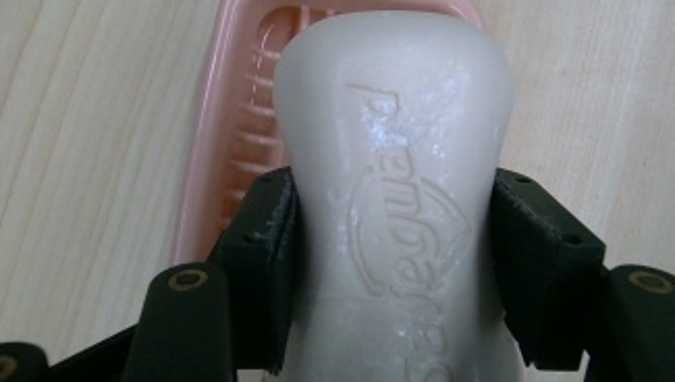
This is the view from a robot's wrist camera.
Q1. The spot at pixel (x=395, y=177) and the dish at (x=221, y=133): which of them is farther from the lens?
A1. The dish at (x=221, y=133).

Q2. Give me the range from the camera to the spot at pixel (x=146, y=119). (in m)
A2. 0.173 m.

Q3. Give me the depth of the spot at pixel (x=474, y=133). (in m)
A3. 0.076 m.

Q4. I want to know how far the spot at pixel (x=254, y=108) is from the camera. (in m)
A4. 0.151 m.

